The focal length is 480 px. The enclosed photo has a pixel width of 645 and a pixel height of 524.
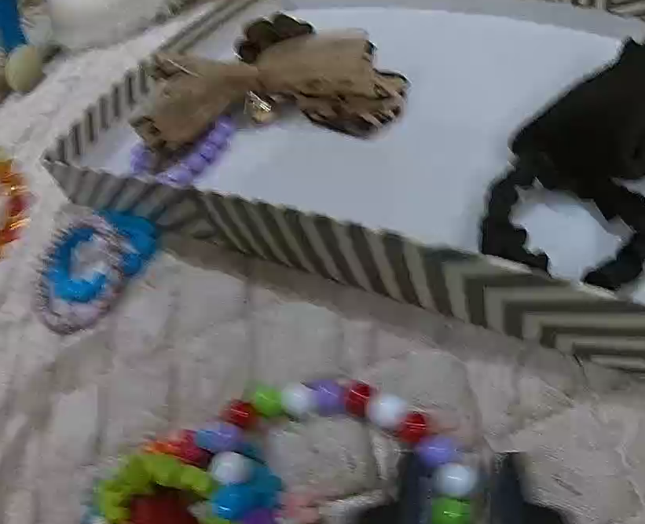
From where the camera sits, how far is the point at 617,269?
126 millimetres

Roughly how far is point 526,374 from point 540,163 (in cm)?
7.8

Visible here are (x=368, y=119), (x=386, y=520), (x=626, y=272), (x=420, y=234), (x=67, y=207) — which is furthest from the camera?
(x=67, y=207)

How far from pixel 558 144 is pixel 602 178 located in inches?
0.83

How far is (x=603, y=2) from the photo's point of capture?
0.722 ft

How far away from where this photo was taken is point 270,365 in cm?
15.2

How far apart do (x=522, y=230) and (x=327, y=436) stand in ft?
0.28

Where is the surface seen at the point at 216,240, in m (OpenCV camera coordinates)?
(-0.042, -0.009, 0.187)

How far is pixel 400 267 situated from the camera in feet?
0.43

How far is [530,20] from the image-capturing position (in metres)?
0.26

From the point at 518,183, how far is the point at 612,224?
37mm

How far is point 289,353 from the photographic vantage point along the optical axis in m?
0.15

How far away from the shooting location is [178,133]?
0.23 m

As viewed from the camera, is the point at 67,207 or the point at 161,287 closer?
the point at 161,287

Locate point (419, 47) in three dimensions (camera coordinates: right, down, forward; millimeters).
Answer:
(48, -125, 257)

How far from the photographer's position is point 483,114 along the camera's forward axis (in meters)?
0.20

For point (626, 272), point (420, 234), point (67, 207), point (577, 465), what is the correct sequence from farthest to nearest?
point (67, 207) > point (420, 234) > point (626, 272) > point (577, 465)

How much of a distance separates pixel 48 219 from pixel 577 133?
0.28 m

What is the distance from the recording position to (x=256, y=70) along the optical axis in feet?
0.74

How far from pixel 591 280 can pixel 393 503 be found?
8.8cm

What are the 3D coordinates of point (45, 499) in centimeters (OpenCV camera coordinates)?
(-10.9, 7.8, 14.4)

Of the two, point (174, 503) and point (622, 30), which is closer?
point (174, 503)
